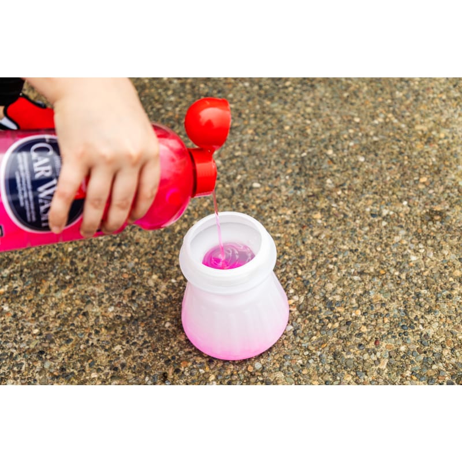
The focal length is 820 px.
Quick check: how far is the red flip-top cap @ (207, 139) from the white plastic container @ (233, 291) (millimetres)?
133 millimetres.
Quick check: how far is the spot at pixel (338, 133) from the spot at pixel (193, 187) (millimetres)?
353 millimetres.
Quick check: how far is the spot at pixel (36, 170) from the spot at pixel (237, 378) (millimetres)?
261 millimetres.
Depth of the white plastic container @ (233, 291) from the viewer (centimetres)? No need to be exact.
67 centimetres.
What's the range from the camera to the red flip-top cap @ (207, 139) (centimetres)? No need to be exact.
61 centimetres.
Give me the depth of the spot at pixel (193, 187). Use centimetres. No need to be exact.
61 centimetres.
